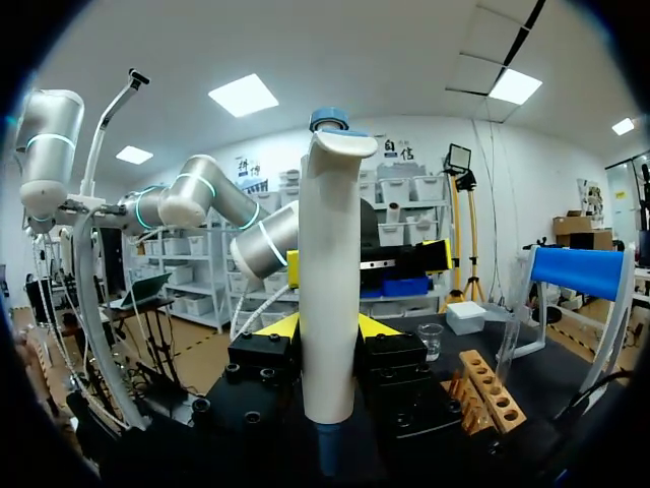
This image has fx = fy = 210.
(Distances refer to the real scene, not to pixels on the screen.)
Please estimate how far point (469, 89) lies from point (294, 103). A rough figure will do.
2.0 m
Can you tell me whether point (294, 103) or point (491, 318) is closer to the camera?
Point (491, 318)
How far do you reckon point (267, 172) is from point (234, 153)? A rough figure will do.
0.7 m
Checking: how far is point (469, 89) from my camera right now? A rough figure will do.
1.6 m
